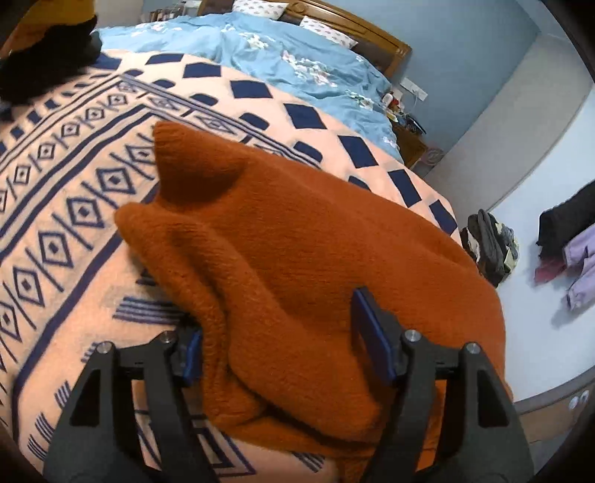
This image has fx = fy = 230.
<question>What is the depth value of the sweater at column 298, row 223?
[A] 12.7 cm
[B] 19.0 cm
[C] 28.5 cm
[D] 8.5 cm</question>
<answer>[A]</answer>
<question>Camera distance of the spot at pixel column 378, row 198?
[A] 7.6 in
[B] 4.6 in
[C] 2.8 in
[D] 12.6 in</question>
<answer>[A]</answer>
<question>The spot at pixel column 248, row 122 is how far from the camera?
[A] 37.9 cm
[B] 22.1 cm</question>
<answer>[B]</answer>
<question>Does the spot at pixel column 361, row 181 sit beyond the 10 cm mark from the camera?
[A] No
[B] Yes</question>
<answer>[B]</answer>
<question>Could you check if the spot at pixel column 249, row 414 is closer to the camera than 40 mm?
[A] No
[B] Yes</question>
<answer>[A]</answer>
